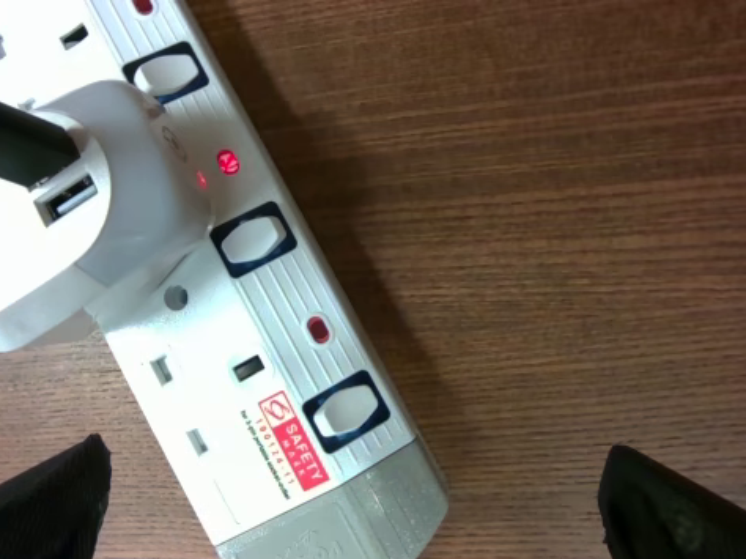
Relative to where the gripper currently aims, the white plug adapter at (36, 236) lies 7.0 centimetres to the left and 3.4 centimetres up.
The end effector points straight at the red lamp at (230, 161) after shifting 3.6 centimetres to the left and 4.2 centimetres up.
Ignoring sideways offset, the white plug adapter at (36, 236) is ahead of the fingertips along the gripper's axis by 3.3 centimetres.
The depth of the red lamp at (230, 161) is 14.4 centimetres.
